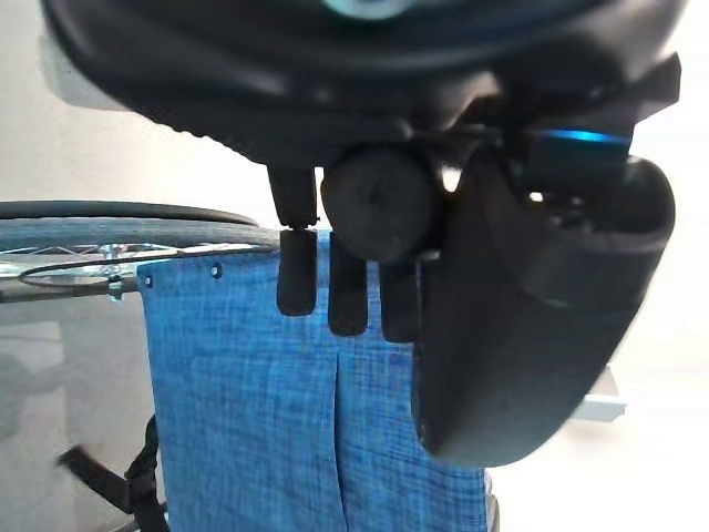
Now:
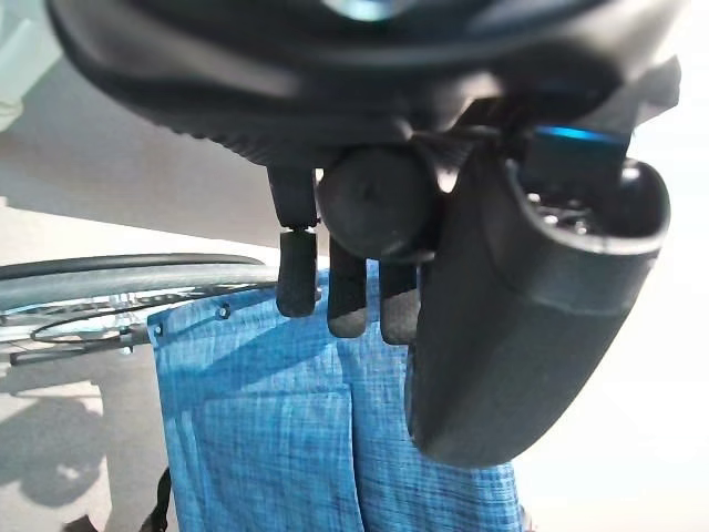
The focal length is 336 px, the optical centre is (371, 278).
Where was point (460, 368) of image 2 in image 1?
on the gripper
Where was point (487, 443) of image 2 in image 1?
on the gripper
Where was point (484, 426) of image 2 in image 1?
on the gripper
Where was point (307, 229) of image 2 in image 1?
on the gripper
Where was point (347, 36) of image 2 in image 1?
on the gripper
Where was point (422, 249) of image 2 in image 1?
on the gripper
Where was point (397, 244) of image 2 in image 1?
on the gripper
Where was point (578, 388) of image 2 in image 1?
on the gripper
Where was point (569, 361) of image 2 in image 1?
on the gripper
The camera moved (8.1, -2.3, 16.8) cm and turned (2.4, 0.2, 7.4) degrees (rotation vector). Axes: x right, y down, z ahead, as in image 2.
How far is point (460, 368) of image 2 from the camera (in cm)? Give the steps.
In image 1: it moves with the camera, so can't triangulate
Estimated depth ≈ 6.2 cm
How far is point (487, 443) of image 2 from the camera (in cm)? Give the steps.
In image 1: it moves with the camera, so can't triangulate
Estimated depth ≈ 7.3 cm
